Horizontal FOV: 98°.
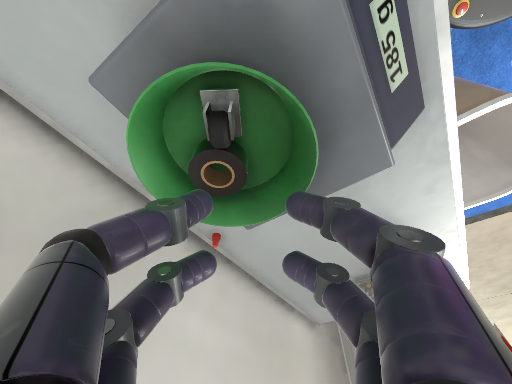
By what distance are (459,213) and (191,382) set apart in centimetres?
47.7

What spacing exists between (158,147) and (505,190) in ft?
3.69

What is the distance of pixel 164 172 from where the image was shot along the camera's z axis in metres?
0.20

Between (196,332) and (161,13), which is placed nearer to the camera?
(161,13)

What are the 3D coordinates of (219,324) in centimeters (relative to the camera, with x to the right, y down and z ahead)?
(-6.1, 22.0, 37.1)

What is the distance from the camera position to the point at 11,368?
3.6 centimetres

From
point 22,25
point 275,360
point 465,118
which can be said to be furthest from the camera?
point 465,118

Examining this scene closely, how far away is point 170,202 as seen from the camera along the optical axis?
0.12 m

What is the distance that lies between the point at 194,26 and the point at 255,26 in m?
0.04

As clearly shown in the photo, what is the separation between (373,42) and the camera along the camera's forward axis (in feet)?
0.58

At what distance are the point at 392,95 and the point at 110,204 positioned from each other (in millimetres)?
351

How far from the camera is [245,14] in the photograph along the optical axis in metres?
0.15

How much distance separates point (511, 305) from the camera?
286.8cm

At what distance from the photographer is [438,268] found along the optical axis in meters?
0.06

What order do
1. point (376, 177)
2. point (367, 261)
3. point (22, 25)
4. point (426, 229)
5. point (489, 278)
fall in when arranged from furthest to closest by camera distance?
1. point (489, 278)
2. point (426, 229)
3. point (376, 177)
4. point (22, 25)
5. point (367, 261)

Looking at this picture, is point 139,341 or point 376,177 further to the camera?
point 376,177

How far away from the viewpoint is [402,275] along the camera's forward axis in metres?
0.06

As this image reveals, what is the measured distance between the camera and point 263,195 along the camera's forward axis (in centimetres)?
22.3

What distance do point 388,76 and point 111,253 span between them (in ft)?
0.78

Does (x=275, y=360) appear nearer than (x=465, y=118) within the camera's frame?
Yes

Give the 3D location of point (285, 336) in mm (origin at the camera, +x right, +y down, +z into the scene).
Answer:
(70, 342, 530)

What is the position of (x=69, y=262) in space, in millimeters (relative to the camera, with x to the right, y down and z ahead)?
(-53, 20, 64)

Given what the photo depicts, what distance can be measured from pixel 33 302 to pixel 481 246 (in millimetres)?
2912
